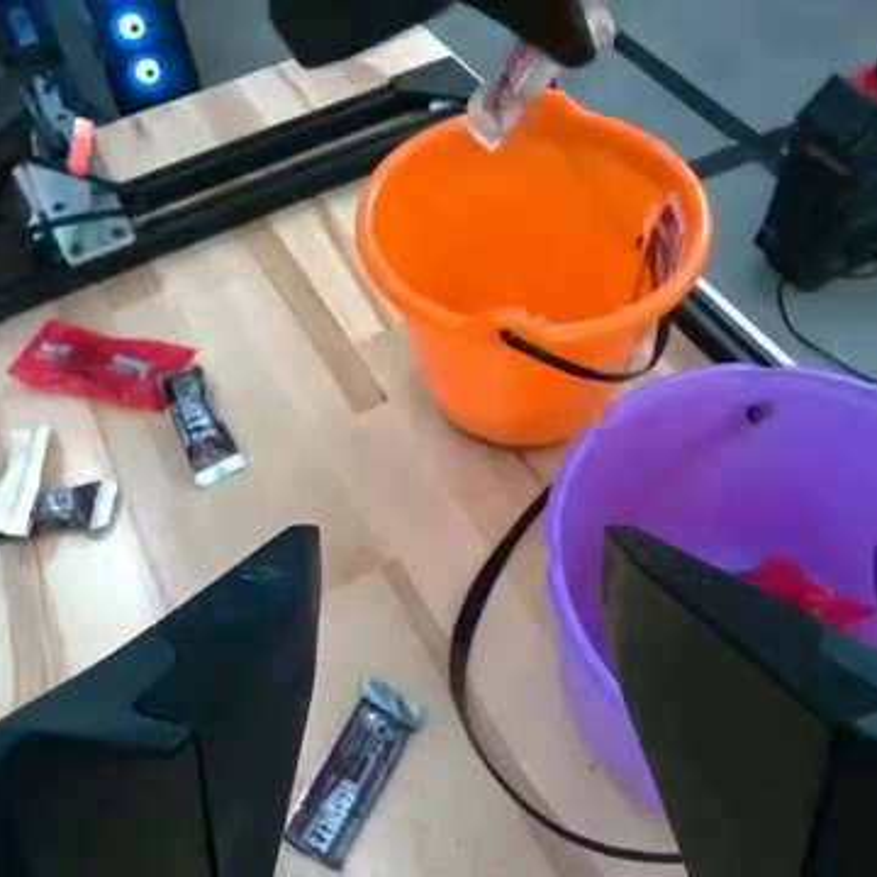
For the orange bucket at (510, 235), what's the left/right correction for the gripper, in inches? right: 2.0 inches
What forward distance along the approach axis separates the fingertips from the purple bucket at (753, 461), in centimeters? 23.0 centimeters
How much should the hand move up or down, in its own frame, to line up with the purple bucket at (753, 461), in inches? down: 3.1 inches
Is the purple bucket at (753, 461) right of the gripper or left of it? right
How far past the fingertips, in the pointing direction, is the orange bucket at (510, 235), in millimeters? 389 millimeters
